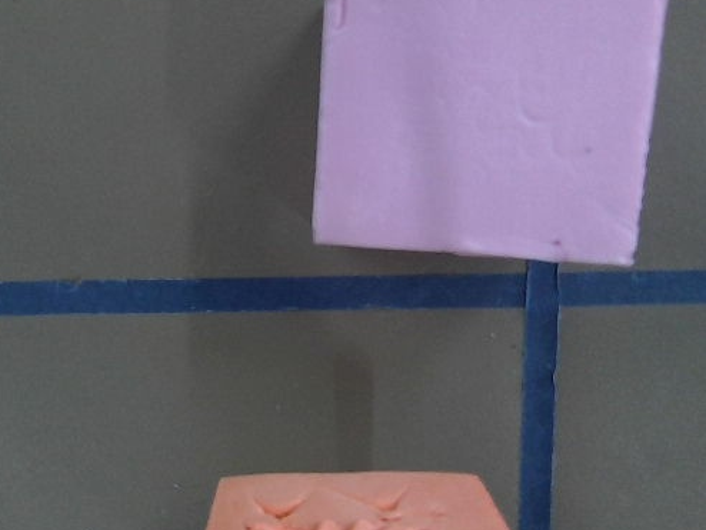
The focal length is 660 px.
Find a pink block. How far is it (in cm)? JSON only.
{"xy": [486, 100], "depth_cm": 12.3}
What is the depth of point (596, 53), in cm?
12.2
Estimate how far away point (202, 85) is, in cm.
17.9
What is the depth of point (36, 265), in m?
0.185
